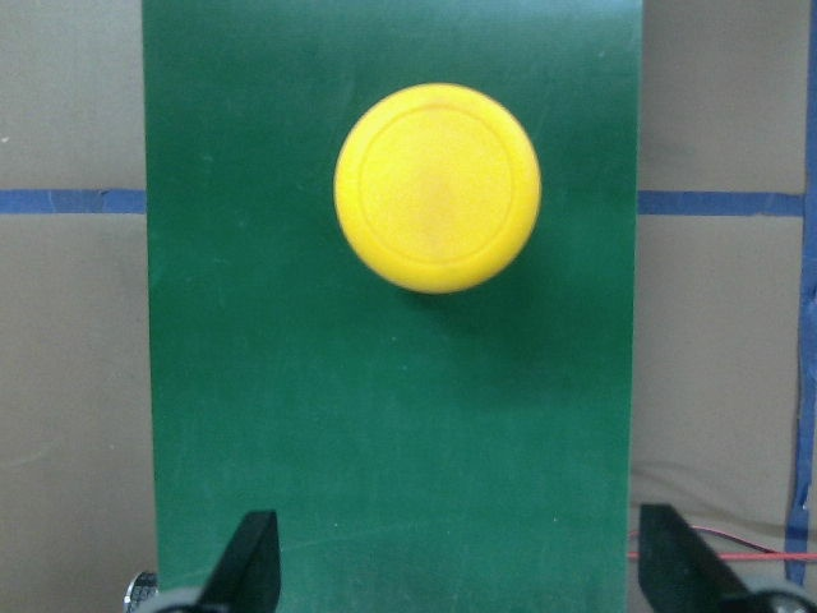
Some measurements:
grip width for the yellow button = 49 mm.
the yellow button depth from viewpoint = 137 mm.
